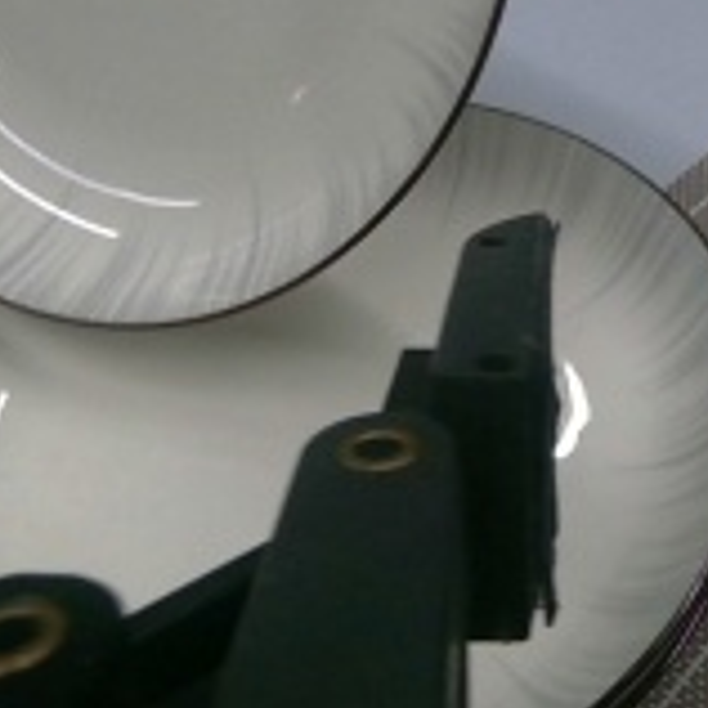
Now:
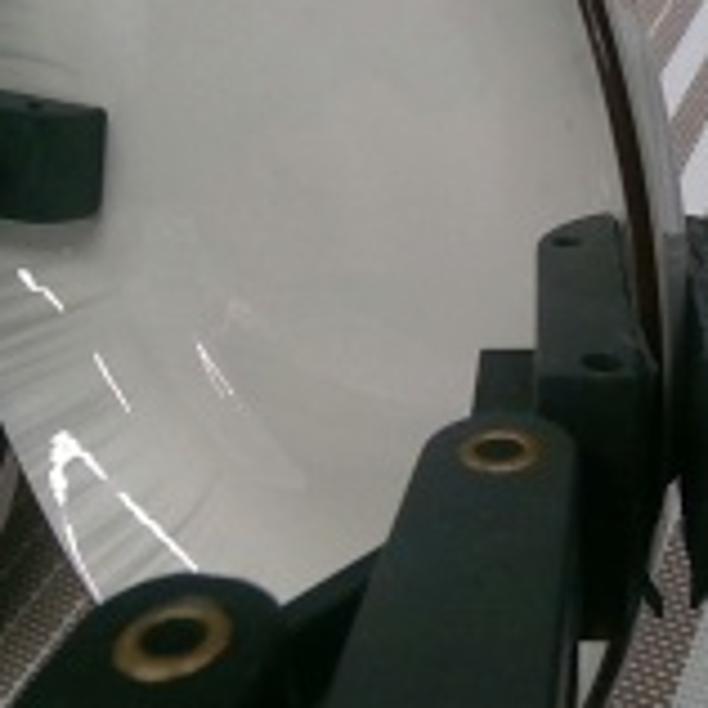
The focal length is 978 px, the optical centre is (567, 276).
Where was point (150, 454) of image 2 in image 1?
out of view
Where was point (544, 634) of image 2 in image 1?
on the gripper
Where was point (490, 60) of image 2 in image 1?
out of view
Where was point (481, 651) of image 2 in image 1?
on the gripper
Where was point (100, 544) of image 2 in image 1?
out of view
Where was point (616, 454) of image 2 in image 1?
on the gripper
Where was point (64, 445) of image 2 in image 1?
out of view
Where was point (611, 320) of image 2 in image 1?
on the gripper
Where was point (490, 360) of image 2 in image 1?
on the gripper
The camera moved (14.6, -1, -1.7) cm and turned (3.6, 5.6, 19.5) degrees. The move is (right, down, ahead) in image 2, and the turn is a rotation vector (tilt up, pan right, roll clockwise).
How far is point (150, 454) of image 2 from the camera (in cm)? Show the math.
Match in image 1: out of view, so can't triangulate
Depth: about 19.0 cm
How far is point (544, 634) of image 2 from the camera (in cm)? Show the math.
Match in image 1: it moves with the camera, so can't triangulate
Depth: about 5.4 cm
